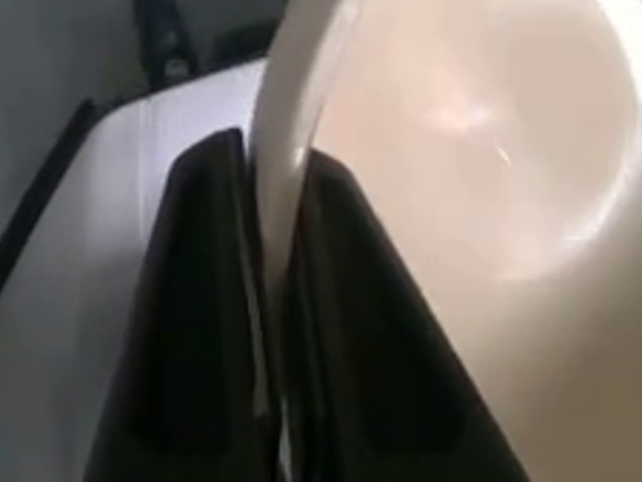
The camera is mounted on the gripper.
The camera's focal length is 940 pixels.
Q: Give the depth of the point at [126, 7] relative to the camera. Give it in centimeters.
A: roughly 64.5 cm
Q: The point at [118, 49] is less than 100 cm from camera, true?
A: yep
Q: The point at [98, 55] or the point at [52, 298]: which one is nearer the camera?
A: the point at [52, 298]
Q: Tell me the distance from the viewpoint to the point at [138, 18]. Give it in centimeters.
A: roughly 47.5 cm
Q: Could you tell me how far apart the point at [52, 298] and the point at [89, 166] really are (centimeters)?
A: roughly 7.1 cm
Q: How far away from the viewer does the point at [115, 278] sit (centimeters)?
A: roughly 46.0 cm
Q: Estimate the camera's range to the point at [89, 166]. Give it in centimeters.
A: roughly 44.7 cm
